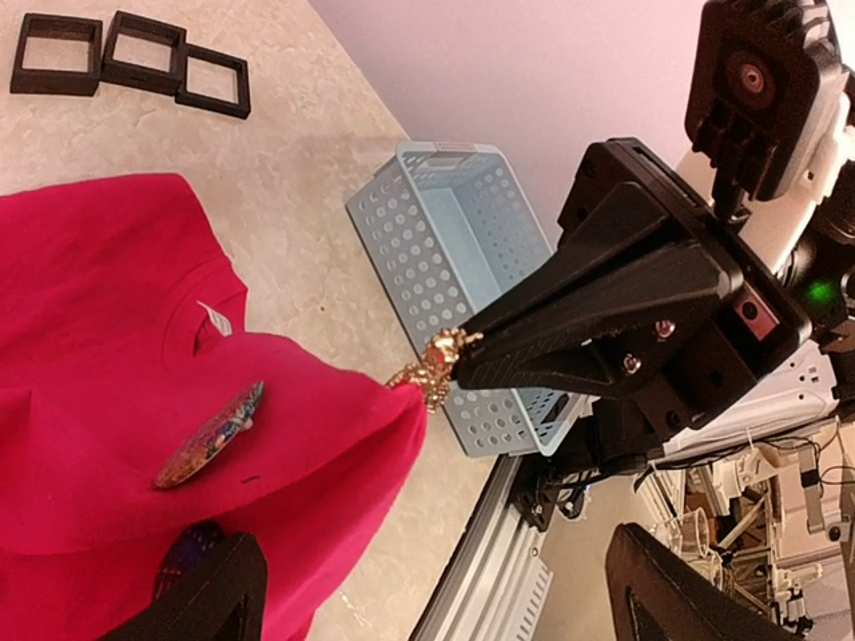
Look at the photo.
Along the viewing direction, how far away is the garment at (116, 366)?
227 mm
Is the garment positioned to the left or right of the gripper in this frame?
Left
